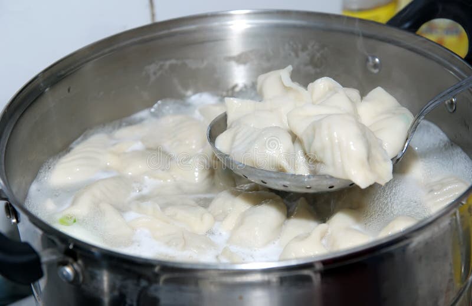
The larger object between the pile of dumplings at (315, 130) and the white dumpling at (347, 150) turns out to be the pile of dumplings.
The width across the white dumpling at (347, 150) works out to 3.6cm.
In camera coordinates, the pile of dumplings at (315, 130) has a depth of 51.9cm.
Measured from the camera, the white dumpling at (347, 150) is 50.5cm away.
